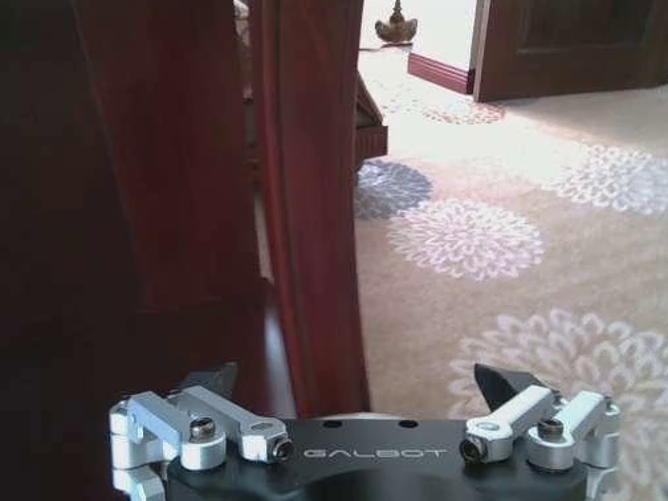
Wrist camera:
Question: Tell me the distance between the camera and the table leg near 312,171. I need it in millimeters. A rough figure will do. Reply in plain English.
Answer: Looks like 387 mm.

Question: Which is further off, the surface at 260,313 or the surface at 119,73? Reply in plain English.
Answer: Probably the surface at 260,313.

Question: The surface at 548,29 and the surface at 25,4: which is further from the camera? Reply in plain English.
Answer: The surface at 548,29, it's more distant.

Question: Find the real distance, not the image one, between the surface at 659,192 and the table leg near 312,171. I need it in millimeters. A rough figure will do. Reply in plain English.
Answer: approx 1210 mm

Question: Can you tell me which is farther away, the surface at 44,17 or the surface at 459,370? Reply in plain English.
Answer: The surface at 459,370 is the farther one.

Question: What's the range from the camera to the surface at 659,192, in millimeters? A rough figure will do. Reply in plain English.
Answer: It's about 1272 mm away.

